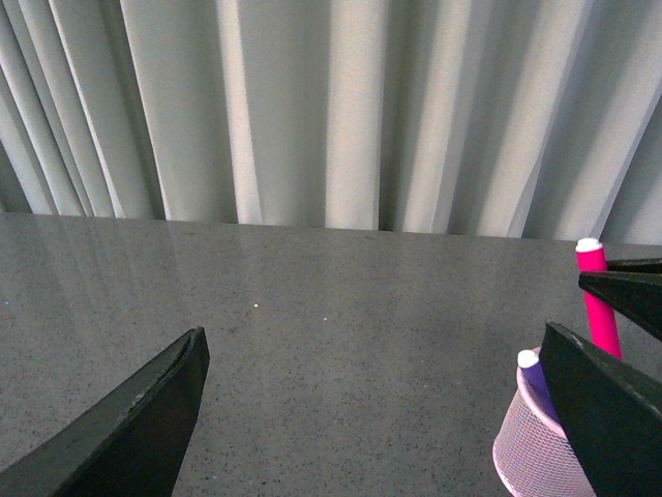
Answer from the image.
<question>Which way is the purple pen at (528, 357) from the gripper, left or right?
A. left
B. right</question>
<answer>B. right</answer>
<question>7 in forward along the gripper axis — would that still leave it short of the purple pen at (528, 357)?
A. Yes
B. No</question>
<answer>B. No</answer>
